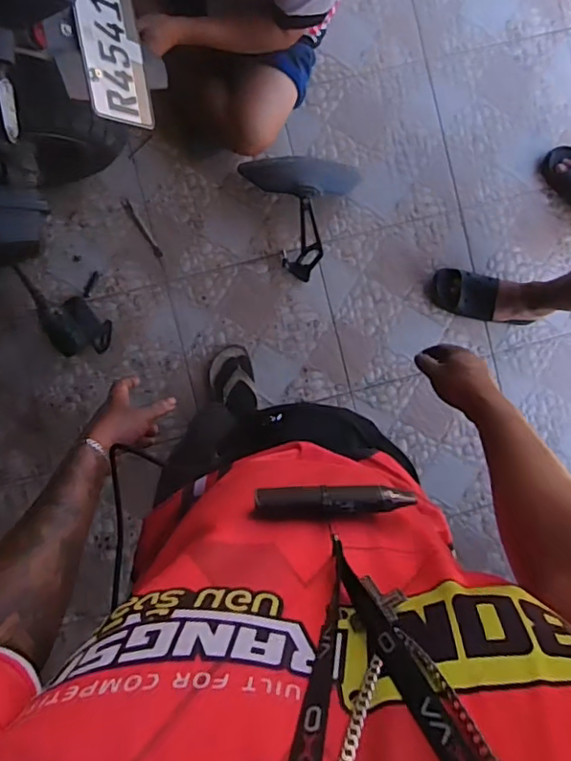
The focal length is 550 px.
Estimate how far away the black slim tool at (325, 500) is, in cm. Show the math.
Opposite edges: (253, 502), (416, 502)
Physical size parallel to the image plane ≈ 12.0 cm
Size in pixels = 416 - 253 = 163 px
Distance = focal length * physical size / size in pixels = 550 * 12.0 / 163 = 40.5 cm
